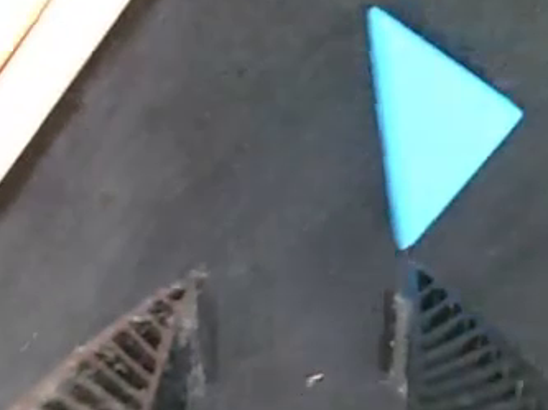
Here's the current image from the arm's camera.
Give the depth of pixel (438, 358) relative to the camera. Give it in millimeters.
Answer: 108
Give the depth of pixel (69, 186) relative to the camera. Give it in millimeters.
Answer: 152
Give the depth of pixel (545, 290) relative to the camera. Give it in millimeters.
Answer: 171
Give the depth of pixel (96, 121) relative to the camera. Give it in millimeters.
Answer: 147
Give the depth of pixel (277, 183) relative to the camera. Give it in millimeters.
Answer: 156
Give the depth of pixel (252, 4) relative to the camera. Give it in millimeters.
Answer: 141
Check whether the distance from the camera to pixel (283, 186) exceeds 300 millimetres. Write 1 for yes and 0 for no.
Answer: 0
